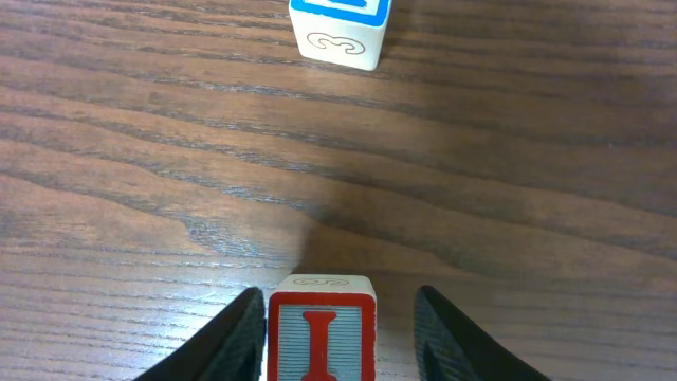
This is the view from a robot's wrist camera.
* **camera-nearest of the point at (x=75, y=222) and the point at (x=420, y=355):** the point at (x=420, y=355)
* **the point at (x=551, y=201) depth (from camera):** 0.12 m
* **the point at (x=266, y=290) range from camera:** 0.12 m
